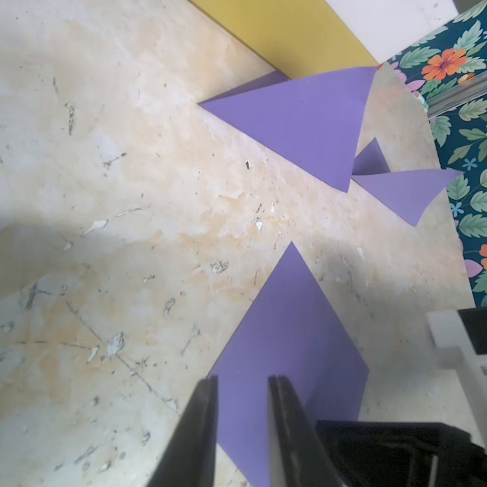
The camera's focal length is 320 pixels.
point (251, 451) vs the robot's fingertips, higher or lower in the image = lower
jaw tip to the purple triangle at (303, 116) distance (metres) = 0.22
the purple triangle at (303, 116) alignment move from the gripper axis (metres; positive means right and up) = 0.04, 0.03
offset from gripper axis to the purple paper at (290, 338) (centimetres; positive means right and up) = 3, -10
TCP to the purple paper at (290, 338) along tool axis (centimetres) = 11
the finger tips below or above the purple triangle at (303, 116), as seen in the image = below
